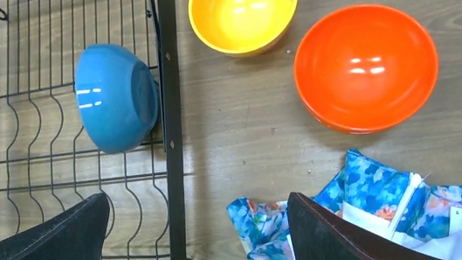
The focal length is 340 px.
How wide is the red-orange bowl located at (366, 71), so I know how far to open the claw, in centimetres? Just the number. 11.2
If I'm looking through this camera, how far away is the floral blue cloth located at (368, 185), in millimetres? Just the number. 308
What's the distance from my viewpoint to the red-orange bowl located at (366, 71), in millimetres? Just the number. 308
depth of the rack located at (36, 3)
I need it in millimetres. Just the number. 488
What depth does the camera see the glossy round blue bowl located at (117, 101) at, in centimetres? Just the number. 31.8
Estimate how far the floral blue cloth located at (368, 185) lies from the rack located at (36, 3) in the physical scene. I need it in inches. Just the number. 19.6
